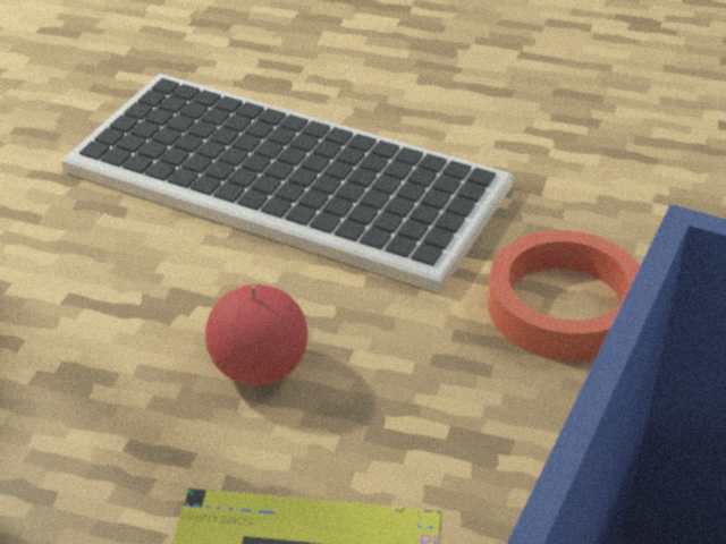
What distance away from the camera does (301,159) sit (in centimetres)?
94.0

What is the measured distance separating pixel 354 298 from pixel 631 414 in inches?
12.35

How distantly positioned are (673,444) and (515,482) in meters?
0.12

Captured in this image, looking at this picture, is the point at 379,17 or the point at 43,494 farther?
the point at 379,17

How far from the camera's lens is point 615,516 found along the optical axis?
63.3 cm

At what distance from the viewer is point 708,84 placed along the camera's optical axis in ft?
3.43

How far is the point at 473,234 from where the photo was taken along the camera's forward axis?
884 millimetres

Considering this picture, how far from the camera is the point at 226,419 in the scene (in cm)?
77.1

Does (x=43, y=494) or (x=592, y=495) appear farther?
(x=43, y=494)

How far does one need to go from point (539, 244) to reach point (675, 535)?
0.24 m

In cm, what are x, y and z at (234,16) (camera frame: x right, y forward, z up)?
(-11.2, 112.6, 22.2)

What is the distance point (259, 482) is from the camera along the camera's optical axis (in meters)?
0.73

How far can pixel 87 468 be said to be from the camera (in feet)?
2.44

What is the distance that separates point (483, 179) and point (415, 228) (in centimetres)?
7.4

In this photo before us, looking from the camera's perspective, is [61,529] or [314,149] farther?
[314,149]

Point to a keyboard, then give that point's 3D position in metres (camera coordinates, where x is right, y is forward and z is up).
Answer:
(295, 179), at (-0.048, 0.921, 0.066)

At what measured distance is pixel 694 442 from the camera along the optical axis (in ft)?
2.09

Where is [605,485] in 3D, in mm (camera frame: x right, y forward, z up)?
(103, 552, -91)
